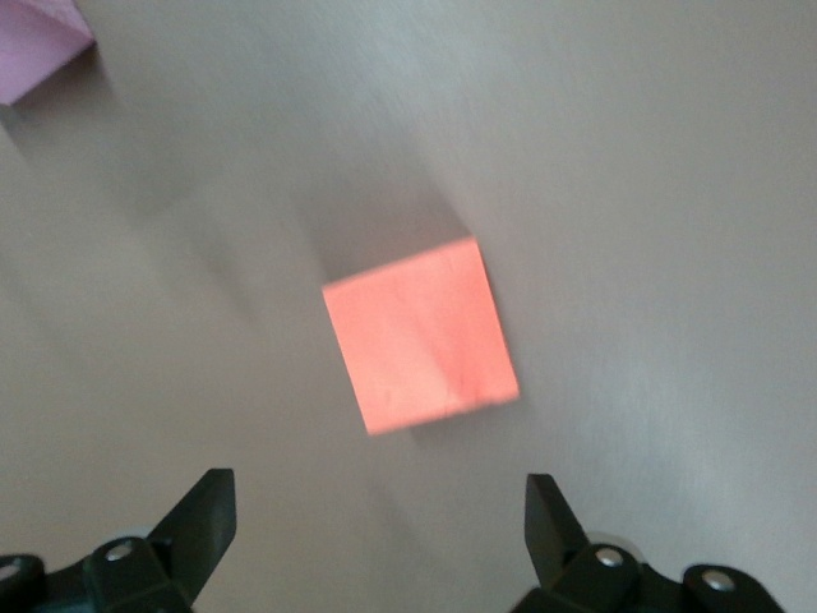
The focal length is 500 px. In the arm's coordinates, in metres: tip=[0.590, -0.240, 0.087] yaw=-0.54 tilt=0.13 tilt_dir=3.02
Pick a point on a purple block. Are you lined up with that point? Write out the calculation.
Purple block: at (44, 32)
Going straight down, the gripper lands at: (413, 407)
Offset right in the picture ≈ -0.167 m
Offset up in the picture ≈ 0.185 m
Picture right, in the arm's axes = (cos(yaw), sin(yaw)) = (cos(-0.54), sin(-0.54)) = (0.858, -0.514)
Picture up, in the arm's axes = (-sin(yaw), cos(yaw)) = (0.514, 0.858)
Move = offset right × picture right + offset up × picture up = -0.167 × (0.858, -0.514) + 0.185 × (0.514, 0.858) = (-0.048, 0.245) m
Target = tip + move = (0.590, -0.240) + (-0.048, 0.245) = (0.542, 0.005) m
Length of the move = √((-0.048)² + 0.245²) = 0.250 m
Lined up (within 0.02 m)? 0.250 ≥ 0.02, so no
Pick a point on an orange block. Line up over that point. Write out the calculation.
Orange block: at (415, 322)
Going straight down, the gripper lands at: (413, 407)
Offset right in the picture ≈ 0.009 m
Offset up in the picture ≈ 0.053 m
Picture right, in the arm's axes = (cos(yaw), sin(yaw)) = (cos(-0.54), sin(-0.54)) = (0.858, -0.514)
Picture up, in the arm's axes = (-sin(yaw), cos(yaw)) = (0.514, 0.858)
Move = offset right × picture right + offset up × picture up = 0.009 × (0.858, -0.514) + 0.053 × (0.514, 0.858) = (0.035, 0.041) m
Target = tip + move = (0.590, -0.240) + (0.035, 0.041) = (0.625, -0.199) m
Length of the move = √(0.035² + 0.041²) = 0.054 m
Lined up already (within 0.02 m)? 0.054 ≥ 0.02, so no
